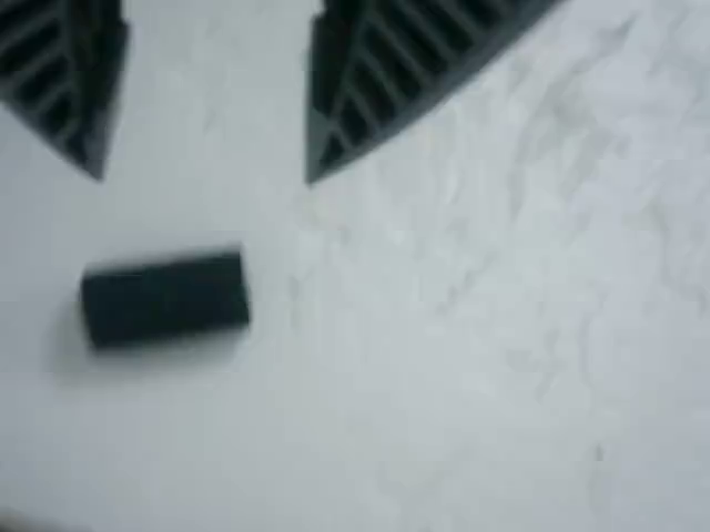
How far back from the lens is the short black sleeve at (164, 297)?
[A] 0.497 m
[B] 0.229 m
B

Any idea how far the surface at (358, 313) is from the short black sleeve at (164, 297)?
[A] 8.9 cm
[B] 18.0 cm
A

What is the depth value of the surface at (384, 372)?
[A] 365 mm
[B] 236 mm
B

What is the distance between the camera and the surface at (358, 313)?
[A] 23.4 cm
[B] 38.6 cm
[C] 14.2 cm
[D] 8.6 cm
A

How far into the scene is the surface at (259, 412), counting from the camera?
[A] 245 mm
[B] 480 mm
A

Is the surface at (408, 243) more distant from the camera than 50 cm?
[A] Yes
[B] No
B

